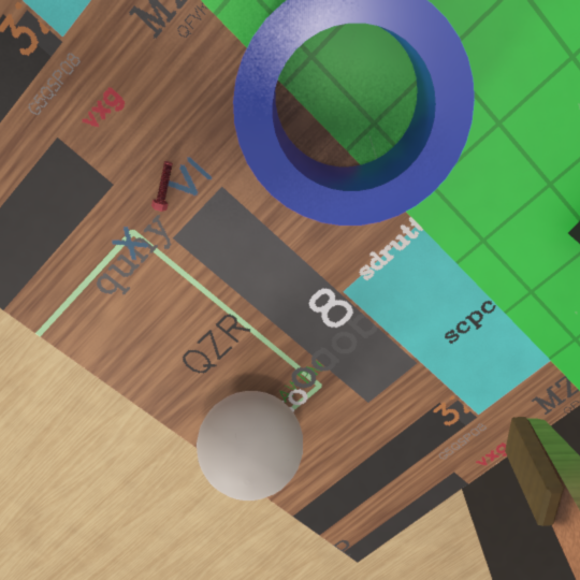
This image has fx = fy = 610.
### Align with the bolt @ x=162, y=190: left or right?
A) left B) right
A) left

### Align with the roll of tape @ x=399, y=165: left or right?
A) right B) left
A) right

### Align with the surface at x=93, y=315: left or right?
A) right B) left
B) left

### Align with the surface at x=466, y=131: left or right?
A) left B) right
B) right

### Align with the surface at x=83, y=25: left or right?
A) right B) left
B) left

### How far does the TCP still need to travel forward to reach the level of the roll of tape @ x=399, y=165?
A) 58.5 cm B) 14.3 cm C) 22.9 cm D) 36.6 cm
C) 22.9 cm

